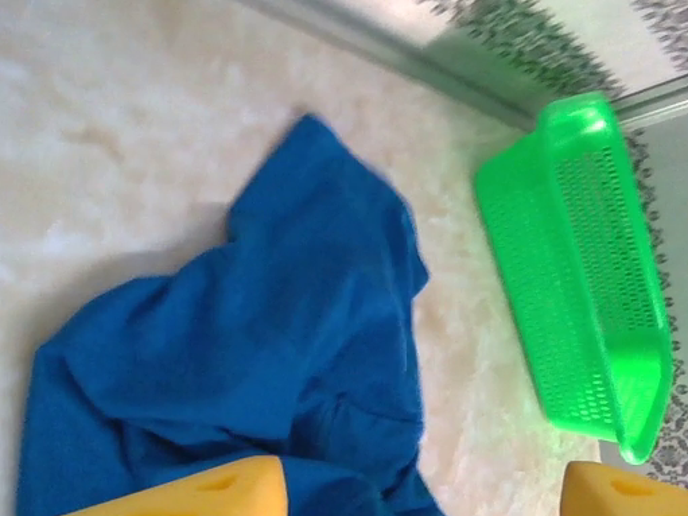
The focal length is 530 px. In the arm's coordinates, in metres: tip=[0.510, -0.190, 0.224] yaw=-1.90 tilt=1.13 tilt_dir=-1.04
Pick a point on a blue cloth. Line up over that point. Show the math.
Blue cloth: at (273, 348)
Going straight down, the gripper lands at: (14, 464)
Error right in the picture ≈ 0.097 m
Error up in the picture ≈ 0.059 m
Picture right, in the arm's axes = (cos(yaw), sin(yaw)) = (cos(-1.90), sin(-1.90)) = (-0.323, -0.946)
Picture up, in the arm's axes = (-sin(yaw), cos(yaw)) = (0.946, -0.323)
Move = error right × picture right + error up × picture up = 0.097 × (-0.323, -0.946) + 0.059 × (0.946, -0.323) = (0.024, -0.111) m
Target = tip + move = (0.510, -0.190) + (0.024, -0.111) = (0.534, -0.301) m
Distance to move = √(0.024² + (-0.111)²) = 0.114 m
Already lined up (within 0.02 m)? 0.114 ≥ 0.02, so no
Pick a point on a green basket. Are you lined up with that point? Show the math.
Green basket: at (558, 200)
Going straight down, the gripper lands at: (14, 464)
Error right in the picture ≈ 0.321 m
Error up in the picture ≈ 0.214 m
Picture right, in the arm's axes = (cos(yaw), sin(yaw)) = (cos(-1.90), sin(-1.90)) = (-0.323, -0.946)
Picture up, in the arm's axes = (-sin(yaw), cos(yaw)) = (0.946, -0.323)
Move = error right × picture right + error up × picture up = 0.321 × (-0.323, -0.946) + 0.214 × (0.946, -0.323) = (0.099, -0.373) m
Target = tip + move = (0.510, -0.190) + (0.099, -0.373) = (0.609, -0.563) m
Distance to move = √(0.099² + (-0.373)²) = 0.386 m
Lined up (within 0.02 m)? 0.386 ≥ 0.02, so no
